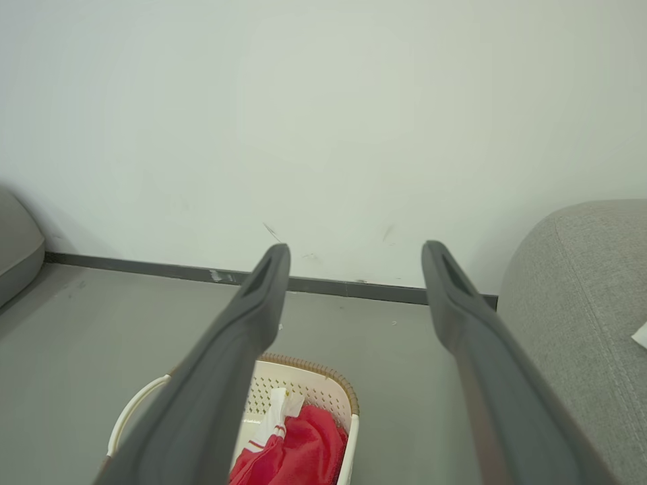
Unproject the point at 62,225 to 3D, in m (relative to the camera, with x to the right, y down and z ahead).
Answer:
(-0.747, -0.049, 0.974)

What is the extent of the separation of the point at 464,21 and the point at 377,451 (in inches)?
24.17

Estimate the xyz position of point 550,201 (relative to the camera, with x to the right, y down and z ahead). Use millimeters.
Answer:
(357, -65, 507)

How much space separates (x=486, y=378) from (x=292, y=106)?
0.553 meters

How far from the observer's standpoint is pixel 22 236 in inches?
36.14

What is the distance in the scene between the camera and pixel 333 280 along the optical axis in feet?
2.512

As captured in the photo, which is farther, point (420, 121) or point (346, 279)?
point (346, 279)

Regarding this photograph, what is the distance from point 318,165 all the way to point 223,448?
0.566 metres

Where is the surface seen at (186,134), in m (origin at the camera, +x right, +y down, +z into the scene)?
(-0.262, -0.208, 0.651)

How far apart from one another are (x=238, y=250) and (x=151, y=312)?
271mm

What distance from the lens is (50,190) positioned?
35.14 inches

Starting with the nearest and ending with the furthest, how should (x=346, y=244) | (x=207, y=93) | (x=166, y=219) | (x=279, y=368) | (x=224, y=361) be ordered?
(x=224, y=361), (x=279, y=368), (x=207, y=93), (x=346, y=244), (x=166, y=219)

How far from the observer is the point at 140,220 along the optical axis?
85.0 cm

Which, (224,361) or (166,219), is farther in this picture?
(166,219)

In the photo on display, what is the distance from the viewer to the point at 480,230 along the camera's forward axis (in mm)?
576

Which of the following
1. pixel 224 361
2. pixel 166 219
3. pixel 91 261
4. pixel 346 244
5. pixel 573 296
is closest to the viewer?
pixel 224 361

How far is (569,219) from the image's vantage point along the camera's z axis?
36.5 centimetres

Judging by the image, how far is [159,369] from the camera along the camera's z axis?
0.692 metres

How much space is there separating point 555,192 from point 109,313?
0.996 metres

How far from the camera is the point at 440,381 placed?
0.582 meters

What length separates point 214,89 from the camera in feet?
1.898

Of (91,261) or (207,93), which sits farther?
(91,261)

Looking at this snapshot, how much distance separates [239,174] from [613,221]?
58.8cm
